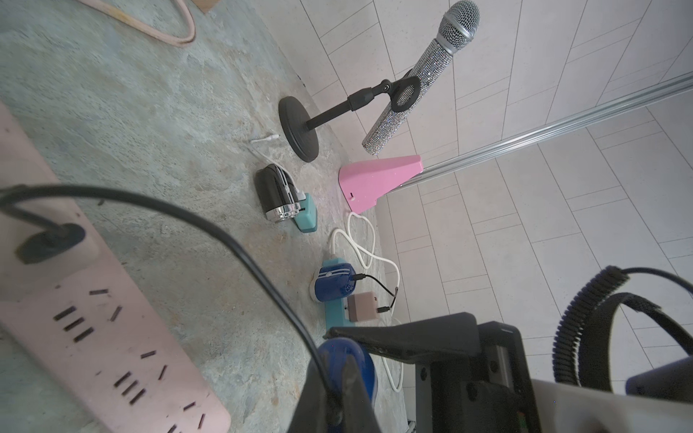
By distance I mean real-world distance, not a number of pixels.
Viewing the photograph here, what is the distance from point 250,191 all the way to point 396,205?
0.806 metres

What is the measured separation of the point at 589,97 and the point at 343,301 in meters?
0.907

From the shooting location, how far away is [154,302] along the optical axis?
6.91 inches

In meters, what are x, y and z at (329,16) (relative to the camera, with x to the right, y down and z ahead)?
(-0.014, -0.394, 0.483)

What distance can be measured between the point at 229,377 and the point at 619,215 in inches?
39.13

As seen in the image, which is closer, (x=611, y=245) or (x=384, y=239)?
(x=611, y=245)

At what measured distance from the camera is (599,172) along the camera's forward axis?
0.720m

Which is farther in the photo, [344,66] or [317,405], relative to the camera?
[344,66]

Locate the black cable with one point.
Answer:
[240, 251]

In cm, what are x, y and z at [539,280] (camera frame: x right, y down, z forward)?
(59.7, 14.8, 71.2)

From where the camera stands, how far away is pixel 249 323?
25.0 cm

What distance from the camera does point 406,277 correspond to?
0.902 metres

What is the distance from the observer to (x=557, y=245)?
717mm

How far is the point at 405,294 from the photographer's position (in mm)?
889

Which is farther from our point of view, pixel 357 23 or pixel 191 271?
pixel 357 23

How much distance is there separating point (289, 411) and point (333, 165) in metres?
0.487

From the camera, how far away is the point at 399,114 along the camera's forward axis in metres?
0.426

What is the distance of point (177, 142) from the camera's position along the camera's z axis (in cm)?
22.6
